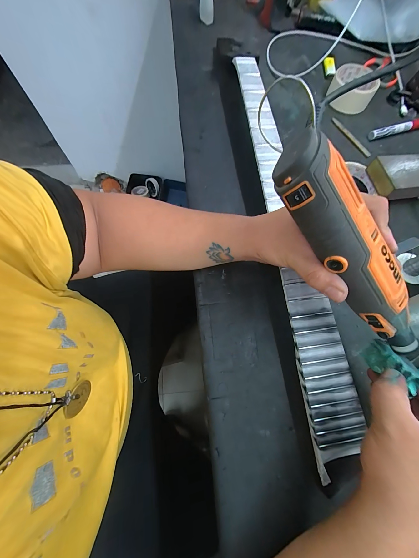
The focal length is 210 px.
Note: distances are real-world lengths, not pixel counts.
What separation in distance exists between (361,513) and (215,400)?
161 millimetres

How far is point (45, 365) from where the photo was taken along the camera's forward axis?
0.681ft

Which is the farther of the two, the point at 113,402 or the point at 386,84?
the point at 386,84

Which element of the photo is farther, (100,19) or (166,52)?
(166,52)

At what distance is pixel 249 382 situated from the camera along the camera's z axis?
0.848 ft

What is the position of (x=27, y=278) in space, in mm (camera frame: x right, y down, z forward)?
(-177, 3, 215)

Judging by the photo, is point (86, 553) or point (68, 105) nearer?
point (86, 553)

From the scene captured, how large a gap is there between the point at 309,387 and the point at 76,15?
47.16 inches

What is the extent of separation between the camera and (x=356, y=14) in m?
0.517

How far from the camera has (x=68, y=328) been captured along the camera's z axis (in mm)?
253

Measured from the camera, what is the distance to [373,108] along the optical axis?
0.473 meters

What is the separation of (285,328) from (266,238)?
0.441 ft

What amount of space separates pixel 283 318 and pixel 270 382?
9.0 centimetres

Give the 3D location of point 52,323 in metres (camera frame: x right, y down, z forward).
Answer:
(-0.168, 0.052, 0.230)

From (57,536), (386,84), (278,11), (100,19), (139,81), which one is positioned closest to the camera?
(57,536)

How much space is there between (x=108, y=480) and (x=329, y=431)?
296 mm

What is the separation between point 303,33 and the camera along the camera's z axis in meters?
0.562

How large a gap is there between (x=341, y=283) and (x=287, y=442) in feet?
0.670

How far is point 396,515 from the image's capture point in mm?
130

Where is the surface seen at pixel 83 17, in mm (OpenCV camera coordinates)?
(-385, -798, 760)

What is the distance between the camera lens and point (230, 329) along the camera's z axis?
28.7 centimetres

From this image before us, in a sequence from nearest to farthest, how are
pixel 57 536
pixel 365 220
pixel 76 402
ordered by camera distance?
pixel 365 220
pixel 57 536
pixel 76 402

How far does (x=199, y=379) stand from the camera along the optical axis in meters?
0.906
